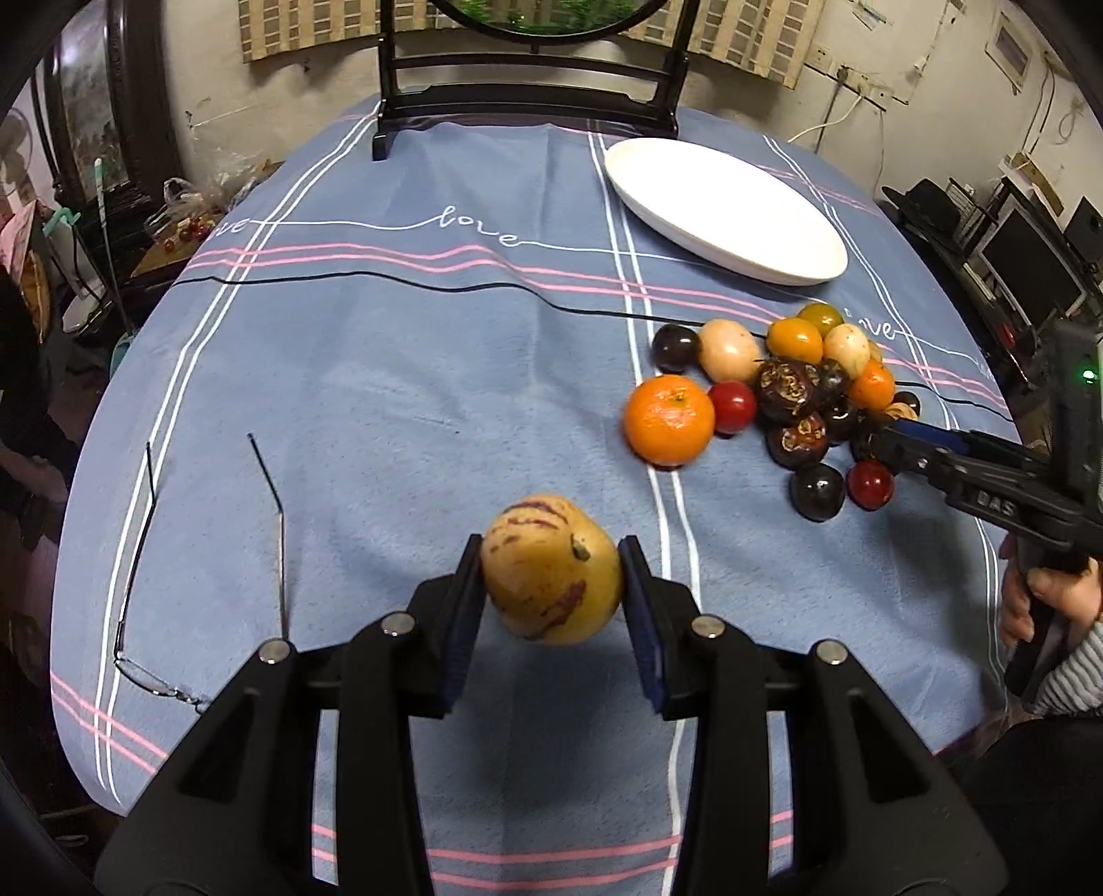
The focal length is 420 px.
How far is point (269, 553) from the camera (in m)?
0.164
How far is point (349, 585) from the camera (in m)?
0.164
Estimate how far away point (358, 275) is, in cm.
25.4
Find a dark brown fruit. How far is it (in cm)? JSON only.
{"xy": [794, 446], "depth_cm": 21.4}
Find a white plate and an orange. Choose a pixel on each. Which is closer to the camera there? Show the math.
White plate: at (706, 200), depth: about 36.7 cm
Orange: at (668, 412), depth: about 19.5 cm
Compare the depths: 19.5 < 36.7
Closer: orange
